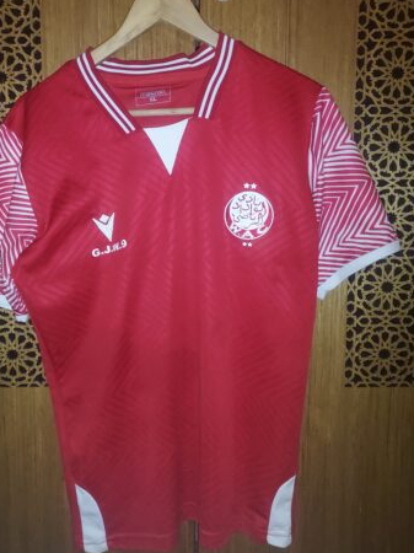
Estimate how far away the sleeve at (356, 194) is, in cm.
65.8
